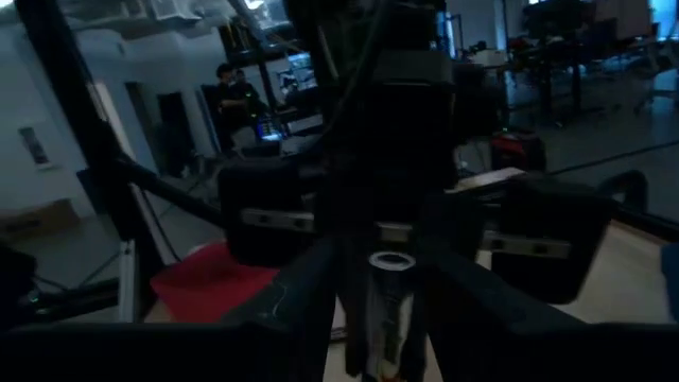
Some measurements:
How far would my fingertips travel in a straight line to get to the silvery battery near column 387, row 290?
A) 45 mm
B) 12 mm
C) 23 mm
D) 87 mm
B) 12 mm

